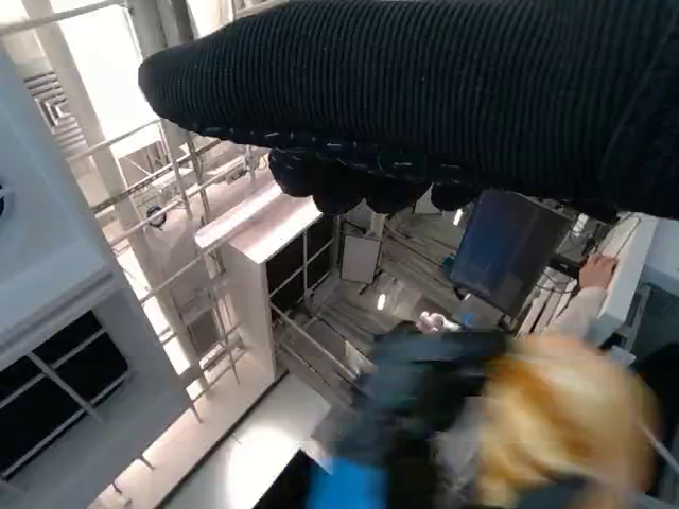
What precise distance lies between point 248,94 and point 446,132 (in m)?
0.033

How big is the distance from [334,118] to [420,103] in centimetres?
1.4

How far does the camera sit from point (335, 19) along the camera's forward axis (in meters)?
0.063

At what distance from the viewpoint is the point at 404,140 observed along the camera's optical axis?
64mm

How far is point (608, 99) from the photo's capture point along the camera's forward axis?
0.163ft

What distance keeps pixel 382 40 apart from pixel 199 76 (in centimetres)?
3.3

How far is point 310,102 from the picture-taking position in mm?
66

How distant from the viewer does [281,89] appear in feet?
0.222

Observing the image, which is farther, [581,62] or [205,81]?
[205,81]

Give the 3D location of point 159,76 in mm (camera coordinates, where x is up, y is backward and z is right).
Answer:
(33, -79, -33)

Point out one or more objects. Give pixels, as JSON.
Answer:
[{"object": "blurred roll", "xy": [562, 425]}]

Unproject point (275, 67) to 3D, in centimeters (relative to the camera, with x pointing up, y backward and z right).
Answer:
(2.9, -6.7, -1.0)

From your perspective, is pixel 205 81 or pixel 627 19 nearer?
pixel 627 19

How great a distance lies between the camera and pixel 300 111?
0.068 meters

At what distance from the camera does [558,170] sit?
0.056 meters

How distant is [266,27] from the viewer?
2.66 inches
